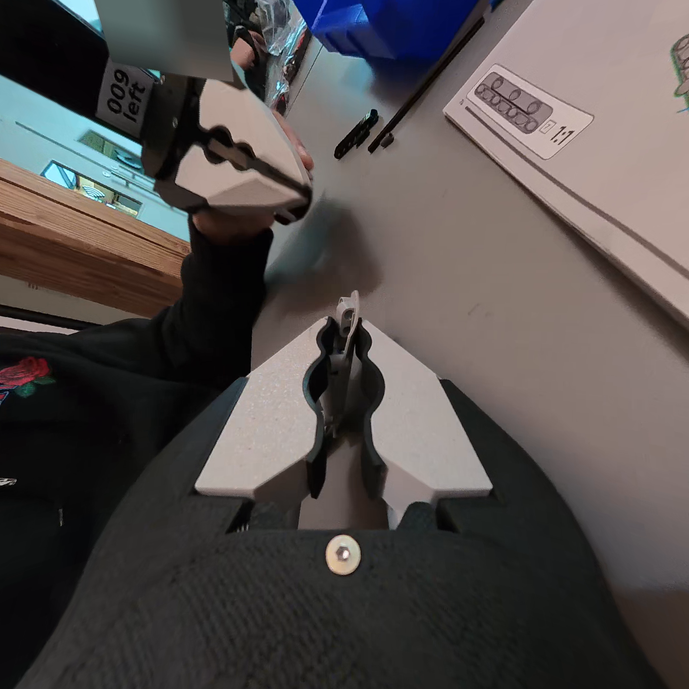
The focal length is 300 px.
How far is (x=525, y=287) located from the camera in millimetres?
112

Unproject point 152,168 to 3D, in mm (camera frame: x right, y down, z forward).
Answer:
(-127, -116, 198)

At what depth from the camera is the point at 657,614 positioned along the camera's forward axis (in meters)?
0.066

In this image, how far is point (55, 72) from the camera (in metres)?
0.161

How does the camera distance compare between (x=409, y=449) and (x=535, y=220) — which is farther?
(x=535, y=220)

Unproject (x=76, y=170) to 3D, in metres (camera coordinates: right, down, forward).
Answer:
(-2.917, -1.894, 3.256)

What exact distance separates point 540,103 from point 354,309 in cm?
11.6

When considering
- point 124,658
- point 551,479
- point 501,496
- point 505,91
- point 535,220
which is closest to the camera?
point 124,658

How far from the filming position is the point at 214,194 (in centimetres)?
16.3

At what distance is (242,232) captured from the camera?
0.848 ft

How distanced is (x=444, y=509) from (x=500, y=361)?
68 millimetres

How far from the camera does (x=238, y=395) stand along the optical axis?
87 millimetres

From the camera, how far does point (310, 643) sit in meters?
0.040

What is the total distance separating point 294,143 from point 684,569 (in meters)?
0.243

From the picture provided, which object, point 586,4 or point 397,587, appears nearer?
point 397,587

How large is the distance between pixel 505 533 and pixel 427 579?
2.0 cm

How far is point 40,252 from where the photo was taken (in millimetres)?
627
